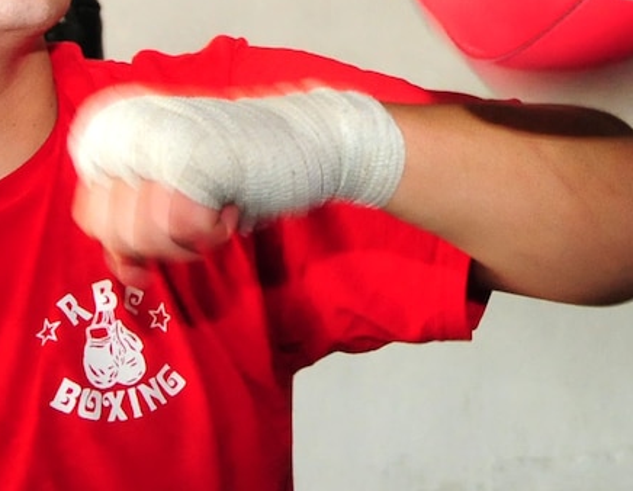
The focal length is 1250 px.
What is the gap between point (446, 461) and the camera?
336 centimetres

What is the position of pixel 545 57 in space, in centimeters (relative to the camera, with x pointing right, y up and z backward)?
(23, 19, -128)

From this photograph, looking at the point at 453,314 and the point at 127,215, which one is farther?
the point at 453,314

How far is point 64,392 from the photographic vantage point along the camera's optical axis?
3.28 feet

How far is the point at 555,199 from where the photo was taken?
96cm

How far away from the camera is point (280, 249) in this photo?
1.12 metres

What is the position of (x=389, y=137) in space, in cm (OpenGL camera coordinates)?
(5, 8, -90)

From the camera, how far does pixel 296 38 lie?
3161 mm

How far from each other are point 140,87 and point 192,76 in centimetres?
5

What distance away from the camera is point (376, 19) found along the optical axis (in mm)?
3176

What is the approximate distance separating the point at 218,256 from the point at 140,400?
15 centimetres

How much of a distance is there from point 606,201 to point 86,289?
1.38ft

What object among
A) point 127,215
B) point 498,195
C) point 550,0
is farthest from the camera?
point 550,0

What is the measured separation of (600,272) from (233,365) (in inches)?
12.3

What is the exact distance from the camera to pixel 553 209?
954mm

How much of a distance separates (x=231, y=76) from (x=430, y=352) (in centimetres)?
225

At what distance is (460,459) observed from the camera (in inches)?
133

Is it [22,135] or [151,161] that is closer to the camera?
[151,161]

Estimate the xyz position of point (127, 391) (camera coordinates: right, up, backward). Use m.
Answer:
(-0.15, -0.12, -1.01)

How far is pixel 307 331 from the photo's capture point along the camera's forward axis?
115cm

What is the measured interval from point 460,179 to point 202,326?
0.27 meters

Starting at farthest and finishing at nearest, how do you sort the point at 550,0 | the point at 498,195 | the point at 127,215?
1. the point at 550,0
2. the point at 498,195
3. the point at 127,215
